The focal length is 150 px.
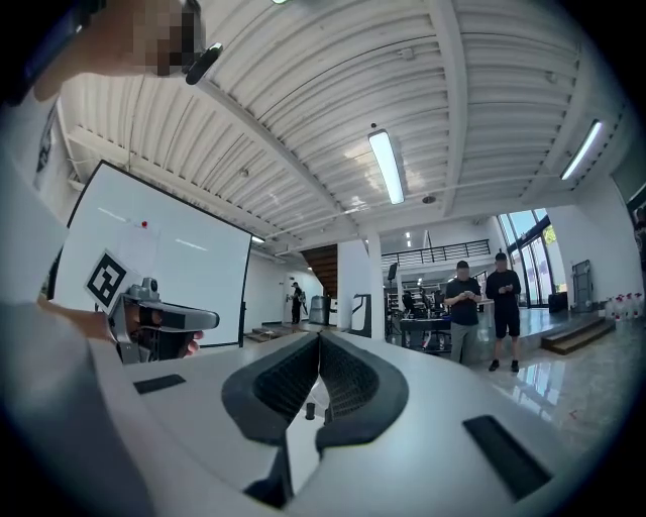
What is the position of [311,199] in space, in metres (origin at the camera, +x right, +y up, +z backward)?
(-0.193, 1.029, -2.636)

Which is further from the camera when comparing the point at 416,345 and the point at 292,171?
the point at 416,345

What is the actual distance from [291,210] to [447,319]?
3367 mm

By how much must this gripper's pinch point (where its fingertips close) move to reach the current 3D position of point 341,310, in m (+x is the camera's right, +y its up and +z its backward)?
(0.456, -1.188, -3.283)

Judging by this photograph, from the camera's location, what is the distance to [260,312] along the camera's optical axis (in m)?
4.621

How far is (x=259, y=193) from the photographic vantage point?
2.446 meters

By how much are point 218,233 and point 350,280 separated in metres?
3.427

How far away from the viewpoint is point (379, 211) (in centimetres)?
291.9

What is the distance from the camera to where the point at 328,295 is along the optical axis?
5.598 meters

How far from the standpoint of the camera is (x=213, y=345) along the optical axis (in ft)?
2.760

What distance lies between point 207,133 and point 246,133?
61.8cm

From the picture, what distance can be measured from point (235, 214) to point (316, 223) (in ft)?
5.903

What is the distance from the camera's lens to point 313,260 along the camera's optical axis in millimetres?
4816

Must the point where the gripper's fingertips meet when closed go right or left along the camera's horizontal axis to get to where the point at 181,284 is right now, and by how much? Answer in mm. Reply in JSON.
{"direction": "left", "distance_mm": 886}

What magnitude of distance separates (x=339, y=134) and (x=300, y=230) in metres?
2.596

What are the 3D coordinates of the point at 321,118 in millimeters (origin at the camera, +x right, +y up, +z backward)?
(-7, 1433, -1265)

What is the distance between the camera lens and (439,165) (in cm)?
162.5

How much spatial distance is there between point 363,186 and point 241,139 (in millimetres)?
1844

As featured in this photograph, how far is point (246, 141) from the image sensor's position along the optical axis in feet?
4.882

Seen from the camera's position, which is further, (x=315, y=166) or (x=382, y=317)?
(x=382, y=317)

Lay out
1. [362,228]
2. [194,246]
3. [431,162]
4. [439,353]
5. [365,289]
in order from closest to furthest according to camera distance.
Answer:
[194,246] → [431,162] → [439,353] → [362,228] → [365,289]

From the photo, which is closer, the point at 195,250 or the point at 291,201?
the point at 195,250

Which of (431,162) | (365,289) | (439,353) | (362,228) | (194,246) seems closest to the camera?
(194,246)

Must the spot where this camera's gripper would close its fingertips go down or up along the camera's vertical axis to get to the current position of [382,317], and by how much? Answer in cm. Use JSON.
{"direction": "down", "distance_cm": 111.4}

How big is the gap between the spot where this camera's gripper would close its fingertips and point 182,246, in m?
1.137

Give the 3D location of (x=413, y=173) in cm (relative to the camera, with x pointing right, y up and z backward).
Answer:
(132.5, 121.5, -186.5)

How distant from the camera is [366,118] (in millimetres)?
1230
